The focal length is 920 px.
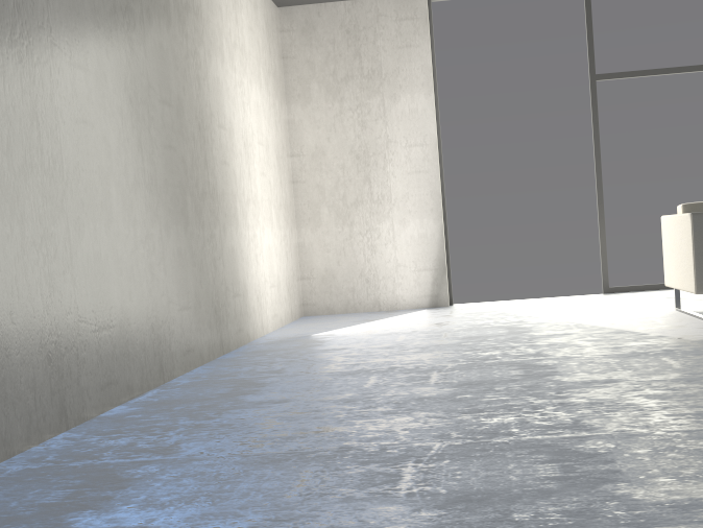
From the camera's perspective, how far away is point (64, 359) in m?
3.22

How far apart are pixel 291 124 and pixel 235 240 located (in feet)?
7.12

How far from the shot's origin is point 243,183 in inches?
234

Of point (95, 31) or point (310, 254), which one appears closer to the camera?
point (95, 31)

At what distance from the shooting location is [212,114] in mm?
5348

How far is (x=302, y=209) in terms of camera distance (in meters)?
7.57

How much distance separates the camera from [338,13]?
7.48 metres

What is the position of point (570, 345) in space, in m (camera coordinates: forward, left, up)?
(4.36, -1.04, -0.39)

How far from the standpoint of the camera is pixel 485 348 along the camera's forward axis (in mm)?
4542

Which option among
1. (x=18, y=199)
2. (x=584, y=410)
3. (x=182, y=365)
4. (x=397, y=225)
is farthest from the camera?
(x=397, y=225)

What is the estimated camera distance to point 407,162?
293 inches

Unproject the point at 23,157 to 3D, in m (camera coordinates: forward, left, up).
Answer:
(3.06, 1.06, 0.34)

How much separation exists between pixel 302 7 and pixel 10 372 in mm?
5267

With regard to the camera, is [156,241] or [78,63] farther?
[156,241]

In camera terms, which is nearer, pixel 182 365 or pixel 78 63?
pixel 78 63

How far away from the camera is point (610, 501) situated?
185 centimetres

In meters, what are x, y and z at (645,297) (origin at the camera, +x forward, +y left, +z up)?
(6.76, -2.18, -0.25)

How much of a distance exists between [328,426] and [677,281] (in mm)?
3152

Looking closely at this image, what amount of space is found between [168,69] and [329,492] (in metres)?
3.03

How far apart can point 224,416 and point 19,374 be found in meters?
0.69

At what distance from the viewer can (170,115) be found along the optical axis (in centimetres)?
459

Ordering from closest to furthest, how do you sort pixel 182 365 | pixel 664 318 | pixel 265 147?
pixel 182 365 < pixel 664 318 < pixel 265 147

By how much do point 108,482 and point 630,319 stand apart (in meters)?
3.69
